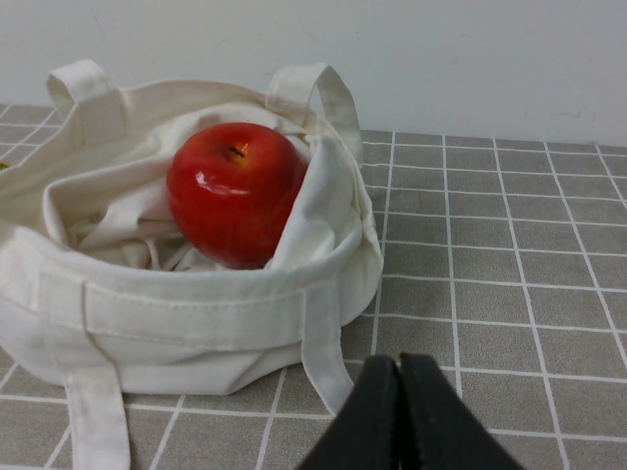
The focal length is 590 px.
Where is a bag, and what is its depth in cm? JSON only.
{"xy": [165, 320], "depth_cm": 26.8}
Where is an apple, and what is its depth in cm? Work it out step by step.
Position in the image: (234, 192)
Opposite edges: (204, 254), (256, 124)
Size in the image = sqrt((256 - 204)^2 + (254 - 124)^2) = 140 px
Real size: about 7.9 cm
Distance from the camera = focal length * real size / size in the image = 590 * 7.9 / 140 = 33.3 cm
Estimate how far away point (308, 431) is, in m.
0.30
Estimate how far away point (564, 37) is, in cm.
51.6
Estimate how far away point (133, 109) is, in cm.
35.4
